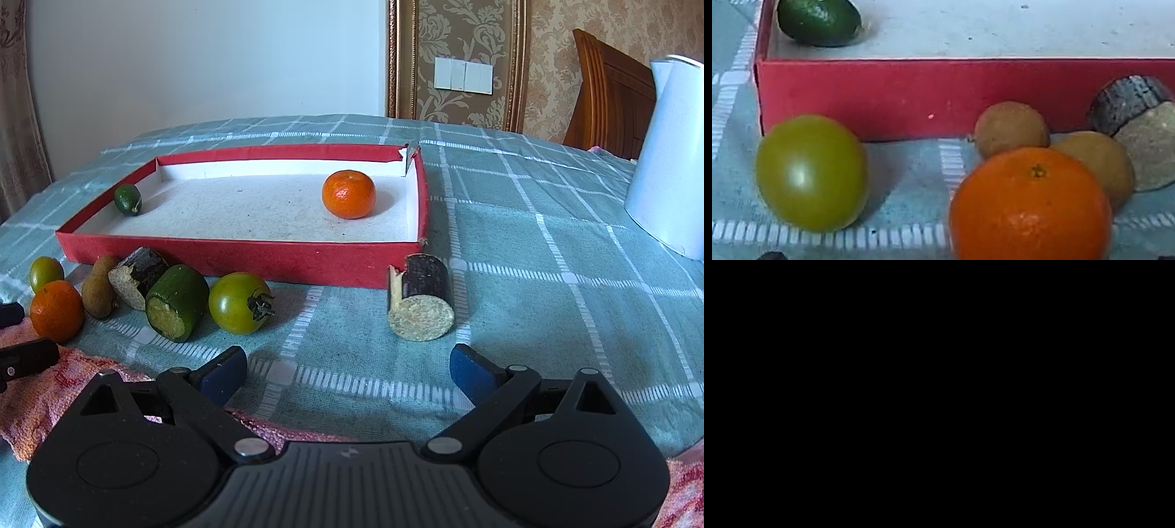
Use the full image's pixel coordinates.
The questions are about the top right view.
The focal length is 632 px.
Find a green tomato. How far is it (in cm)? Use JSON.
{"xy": [812, 173], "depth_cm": 17.1}
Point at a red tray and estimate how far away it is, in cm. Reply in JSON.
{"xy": [1057, 89], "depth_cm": 23.1}
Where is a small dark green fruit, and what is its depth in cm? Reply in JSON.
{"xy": [818, 13], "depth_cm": 28.2}
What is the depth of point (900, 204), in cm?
20.2
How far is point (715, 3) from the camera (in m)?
0.346
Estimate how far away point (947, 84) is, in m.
0.221
